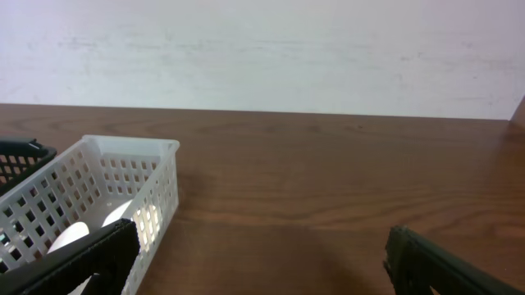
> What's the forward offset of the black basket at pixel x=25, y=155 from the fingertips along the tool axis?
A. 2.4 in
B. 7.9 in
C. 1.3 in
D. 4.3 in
B.
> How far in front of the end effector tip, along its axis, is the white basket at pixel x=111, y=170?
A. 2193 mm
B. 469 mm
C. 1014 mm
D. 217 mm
D.
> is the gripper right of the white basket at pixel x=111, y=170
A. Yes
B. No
A.
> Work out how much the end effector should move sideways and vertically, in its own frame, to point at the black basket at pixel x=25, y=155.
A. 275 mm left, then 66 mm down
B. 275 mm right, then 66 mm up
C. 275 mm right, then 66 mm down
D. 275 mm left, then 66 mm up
A.
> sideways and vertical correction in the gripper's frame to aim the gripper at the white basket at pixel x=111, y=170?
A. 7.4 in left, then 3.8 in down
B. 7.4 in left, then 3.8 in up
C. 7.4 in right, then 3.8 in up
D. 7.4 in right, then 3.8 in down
A.
